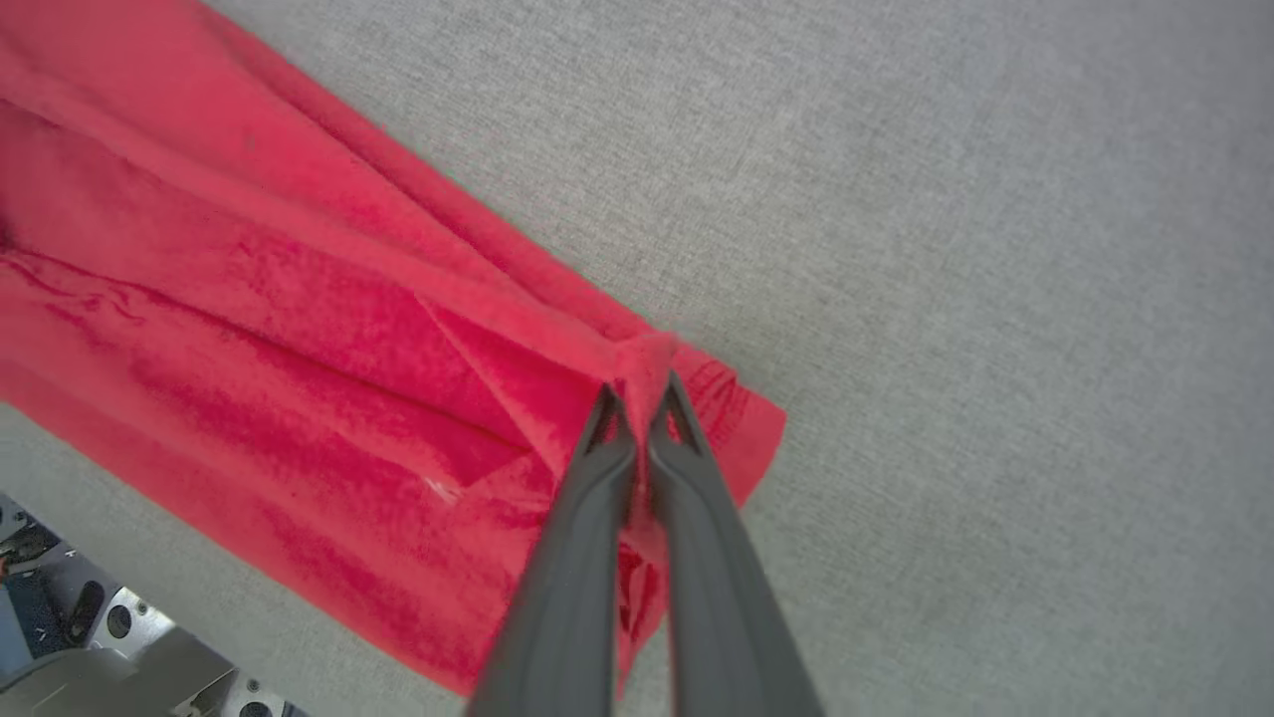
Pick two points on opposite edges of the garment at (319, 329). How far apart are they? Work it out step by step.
Physical size ≈ 15.4 cm
Endpoints: (186, 521), (431, 168)
Size in pixels = √((431 - 186)² + (521 - 168)²) = 430 px
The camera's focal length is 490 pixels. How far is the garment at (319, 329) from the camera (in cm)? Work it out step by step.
Distance = focal length · physical size / size in pixels = 490 · 15.4 / 430 = 17.5 cm
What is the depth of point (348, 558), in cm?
16.4
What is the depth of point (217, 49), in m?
0.17
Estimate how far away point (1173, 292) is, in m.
0.16
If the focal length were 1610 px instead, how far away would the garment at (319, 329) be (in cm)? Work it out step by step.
Distance = focal length · physical size / size in pixels = 1610 · 15.4 / 430 = 57.7 cm
